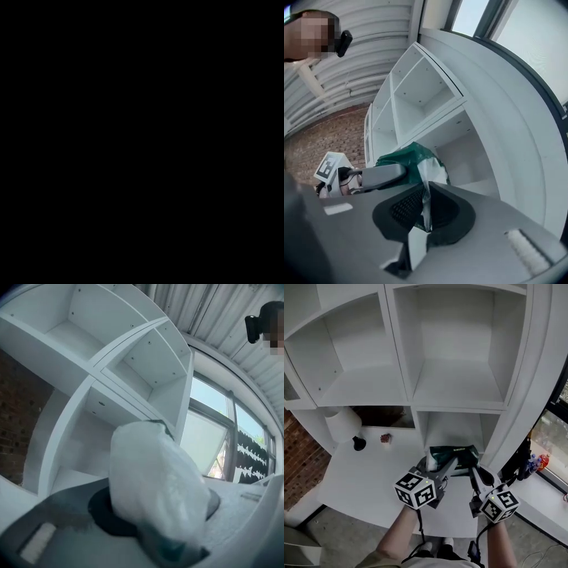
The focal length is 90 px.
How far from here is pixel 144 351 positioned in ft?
1.058

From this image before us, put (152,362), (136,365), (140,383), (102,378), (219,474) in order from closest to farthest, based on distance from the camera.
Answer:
(102,378)
(152,362)
(136,365)
(140,383)
(219,474)

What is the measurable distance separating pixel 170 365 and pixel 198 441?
0.978 meters

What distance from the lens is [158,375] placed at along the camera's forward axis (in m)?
0.427

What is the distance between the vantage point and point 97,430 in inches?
13.35

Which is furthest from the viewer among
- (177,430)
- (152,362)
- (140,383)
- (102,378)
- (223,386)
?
(223,386)

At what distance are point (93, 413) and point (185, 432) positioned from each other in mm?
986

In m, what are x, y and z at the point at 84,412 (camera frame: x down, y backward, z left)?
(-0.050, -0.302, 0.220)

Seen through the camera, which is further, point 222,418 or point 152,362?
point 222,418

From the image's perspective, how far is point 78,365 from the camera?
11.1cm

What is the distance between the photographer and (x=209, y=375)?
3.415 ft

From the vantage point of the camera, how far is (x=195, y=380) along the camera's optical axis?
1.144 m

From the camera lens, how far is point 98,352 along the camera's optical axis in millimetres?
128

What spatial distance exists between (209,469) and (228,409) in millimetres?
986

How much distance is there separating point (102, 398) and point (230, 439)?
1428mm

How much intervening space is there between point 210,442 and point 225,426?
1.069ft

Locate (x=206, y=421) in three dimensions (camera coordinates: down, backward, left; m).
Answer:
(-0.055, -0.986, -0.850)

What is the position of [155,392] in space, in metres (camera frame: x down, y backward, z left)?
(-0.203, -0.492, -0.080)

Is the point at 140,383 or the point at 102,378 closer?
the point at 102,378

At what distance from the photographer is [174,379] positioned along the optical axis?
0.404 metres

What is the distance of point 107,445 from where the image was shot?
0.363 meters

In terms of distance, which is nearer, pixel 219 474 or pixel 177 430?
pixel 177 430

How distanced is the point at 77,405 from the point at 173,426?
252 mm
